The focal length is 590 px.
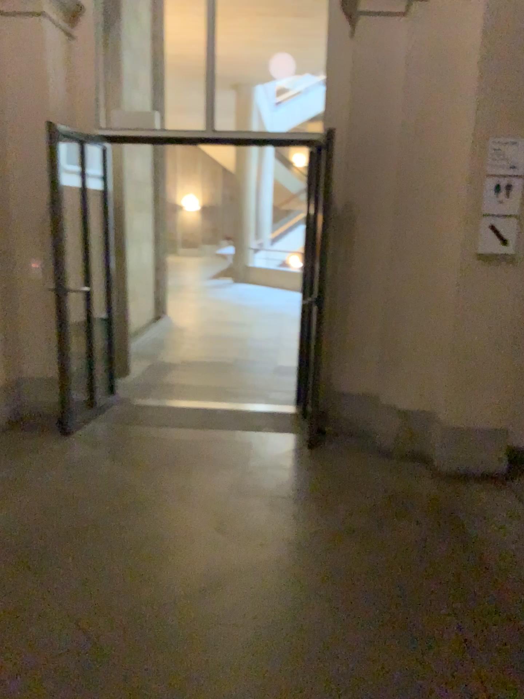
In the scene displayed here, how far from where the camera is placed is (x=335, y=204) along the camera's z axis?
4.08m

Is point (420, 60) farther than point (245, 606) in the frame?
Yes

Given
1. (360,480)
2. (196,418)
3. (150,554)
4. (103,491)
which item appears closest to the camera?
(150,554)

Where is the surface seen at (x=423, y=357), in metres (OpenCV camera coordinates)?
(1.05, 0.07, 3.87)

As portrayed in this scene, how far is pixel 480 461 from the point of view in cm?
363

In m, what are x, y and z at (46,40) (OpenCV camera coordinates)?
(-1.50, -2.12, 4.07)

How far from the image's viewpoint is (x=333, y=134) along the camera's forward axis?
13.1 ft

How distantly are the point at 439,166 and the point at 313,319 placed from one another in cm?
130

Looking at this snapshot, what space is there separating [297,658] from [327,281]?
2.66 metres

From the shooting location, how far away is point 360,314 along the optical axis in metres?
4.12

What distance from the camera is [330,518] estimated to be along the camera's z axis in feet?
10.2

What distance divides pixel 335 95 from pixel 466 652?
3.35 meters

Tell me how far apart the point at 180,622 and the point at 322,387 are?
2410 mm

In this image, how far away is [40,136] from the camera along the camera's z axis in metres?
4.12

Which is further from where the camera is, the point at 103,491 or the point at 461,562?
the point at 103,491

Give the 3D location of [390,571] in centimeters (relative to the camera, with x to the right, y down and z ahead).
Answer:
(57, 100, 264)

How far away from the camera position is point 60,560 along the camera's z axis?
2662 mm

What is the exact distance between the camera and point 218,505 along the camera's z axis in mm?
3213

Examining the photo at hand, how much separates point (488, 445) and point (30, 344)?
324 cm

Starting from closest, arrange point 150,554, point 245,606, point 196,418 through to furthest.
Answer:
point 245,606 < point 150,554 < point 196,418

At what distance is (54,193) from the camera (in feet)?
12.9

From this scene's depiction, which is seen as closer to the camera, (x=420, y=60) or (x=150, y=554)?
(x=150, y=554)

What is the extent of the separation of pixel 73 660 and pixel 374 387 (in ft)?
8.67
